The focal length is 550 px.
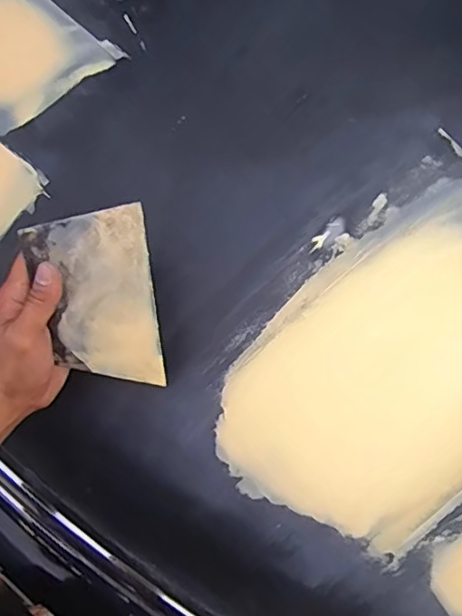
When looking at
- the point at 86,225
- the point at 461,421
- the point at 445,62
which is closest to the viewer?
the point at 86,225

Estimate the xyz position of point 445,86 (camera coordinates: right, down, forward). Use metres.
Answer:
(0.195, -0.202, 0.503)

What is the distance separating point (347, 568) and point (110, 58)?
50.6cm

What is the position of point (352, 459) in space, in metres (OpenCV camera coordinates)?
(0.102, 0.127, 0.457)

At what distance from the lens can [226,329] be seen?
478 millimetres

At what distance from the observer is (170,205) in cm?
50.7

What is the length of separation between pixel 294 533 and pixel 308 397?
0.113m

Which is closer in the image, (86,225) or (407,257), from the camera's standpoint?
(86,225)

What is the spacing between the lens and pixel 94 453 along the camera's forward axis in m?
0.504

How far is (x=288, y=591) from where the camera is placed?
1.543 feet

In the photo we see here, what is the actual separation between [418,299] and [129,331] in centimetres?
24.3

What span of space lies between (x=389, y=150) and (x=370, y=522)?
0.320 m

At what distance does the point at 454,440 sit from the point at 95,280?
12.46 inches

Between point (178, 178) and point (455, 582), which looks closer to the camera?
point (455, 582)

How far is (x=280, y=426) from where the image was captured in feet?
1.531

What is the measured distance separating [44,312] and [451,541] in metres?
0.367

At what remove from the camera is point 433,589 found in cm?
43.5

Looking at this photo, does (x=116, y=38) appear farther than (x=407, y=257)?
Yes

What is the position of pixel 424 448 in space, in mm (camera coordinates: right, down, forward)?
(160, 116, 451)

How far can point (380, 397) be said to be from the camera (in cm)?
46.2

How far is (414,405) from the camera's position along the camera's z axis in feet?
1.504

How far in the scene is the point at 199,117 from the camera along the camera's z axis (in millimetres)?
519

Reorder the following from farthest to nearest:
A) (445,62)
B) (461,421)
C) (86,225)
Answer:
1. (445,62)
2. (461,421)
3. (86,225)
